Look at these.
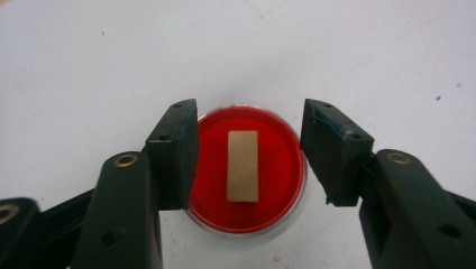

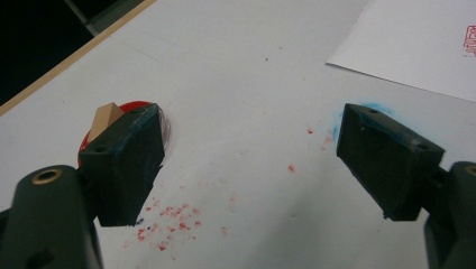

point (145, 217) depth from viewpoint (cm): 16.3
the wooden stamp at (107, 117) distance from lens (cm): 17.9
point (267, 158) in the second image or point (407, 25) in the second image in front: point (267, 158) in the second image
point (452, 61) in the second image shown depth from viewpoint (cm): 15.8
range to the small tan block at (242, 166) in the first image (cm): 12.1
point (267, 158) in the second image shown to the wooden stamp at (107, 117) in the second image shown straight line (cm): 12.1
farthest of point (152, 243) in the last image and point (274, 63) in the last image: point (274, 63) in the last image
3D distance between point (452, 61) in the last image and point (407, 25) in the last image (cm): 4.8
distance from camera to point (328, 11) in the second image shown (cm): 23.1
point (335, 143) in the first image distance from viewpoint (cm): 8.5
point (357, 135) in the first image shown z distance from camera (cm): 8.0
